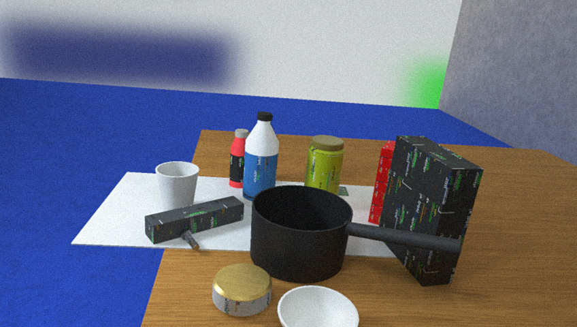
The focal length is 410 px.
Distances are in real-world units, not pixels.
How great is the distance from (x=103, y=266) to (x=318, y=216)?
50.09 inches

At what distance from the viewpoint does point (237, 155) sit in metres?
0.922

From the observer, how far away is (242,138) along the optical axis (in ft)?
3.014

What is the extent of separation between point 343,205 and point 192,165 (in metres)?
0.319

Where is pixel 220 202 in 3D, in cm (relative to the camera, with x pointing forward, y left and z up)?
(79.2, 13.2, -7.6)

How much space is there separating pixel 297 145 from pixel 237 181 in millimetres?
403

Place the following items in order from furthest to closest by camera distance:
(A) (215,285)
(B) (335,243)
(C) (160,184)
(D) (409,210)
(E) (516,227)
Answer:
1. (E) (516,227)
2. (C) (160,184)
3. (D) (409,210)
4. (B) (335,243)
5. (A) (215,285)

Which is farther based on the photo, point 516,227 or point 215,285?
point 516,227

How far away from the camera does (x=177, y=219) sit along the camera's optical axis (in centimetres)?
71.7

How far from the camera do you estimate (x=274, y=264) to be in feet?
2.094

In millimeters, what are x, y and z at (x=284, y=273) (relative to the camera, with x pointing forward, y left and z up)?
(637, 7, -172)

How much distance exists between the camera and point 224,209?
77.2cm

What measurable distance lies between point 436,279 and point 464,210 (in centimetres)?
12.6

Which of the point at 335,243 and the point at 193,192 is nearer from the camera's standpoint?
the point at 335,243

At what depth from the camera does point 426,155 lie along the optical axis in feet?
2.122

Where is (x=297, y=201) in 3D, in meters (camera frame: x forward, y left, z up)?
(0.770, -0.016, -0.072)

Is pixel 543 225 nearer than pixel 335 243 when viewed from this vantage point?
No

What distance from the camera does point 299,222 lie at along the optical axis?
0.784 meters

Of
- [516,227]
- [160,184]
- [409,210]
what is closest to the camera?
[409,210]

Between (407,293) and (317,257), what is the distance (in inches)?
6.24

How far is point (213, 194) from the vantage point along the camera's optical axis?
0.908 metres

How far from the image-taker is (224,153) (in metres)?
1.171

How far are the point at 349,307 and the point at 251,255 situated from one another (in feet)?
0.655
